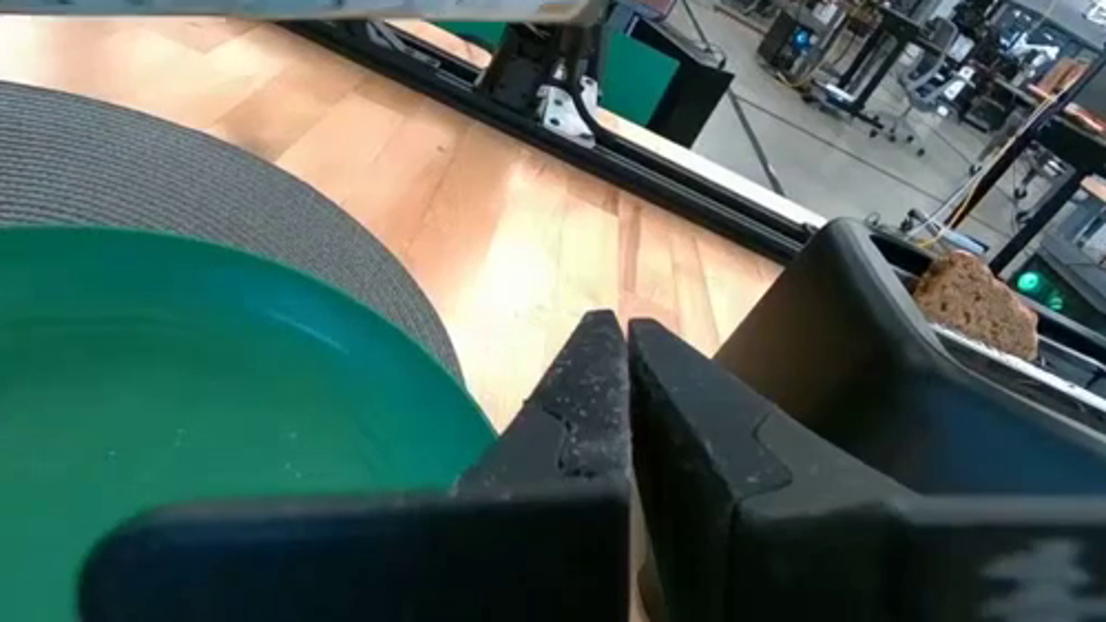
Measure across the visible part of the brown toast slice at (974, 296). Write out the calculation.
Physical size ~ 5.1 cm
Endpoints: (920, 275), (1039, 323)
Size in pixels = sqrt((1039 - 920)**2 + (323 - 275)**2) = 128 px
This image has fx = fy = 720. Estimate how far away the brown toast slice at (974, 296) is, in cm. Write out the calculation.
Depth = focal length * physical size / size in pixels = 720 * 5.1 / 128 = 28.7 cm
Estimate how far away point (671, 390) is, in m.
0.081
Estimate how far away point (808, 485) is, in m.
0.061
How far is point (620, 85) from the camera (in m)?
1.871
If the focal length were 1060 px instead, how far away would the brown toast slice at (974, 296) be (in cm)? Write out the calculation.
Depth = focal length * physical size / size in pixels = 1060 * 5.1 / 128 = 42.2 cm
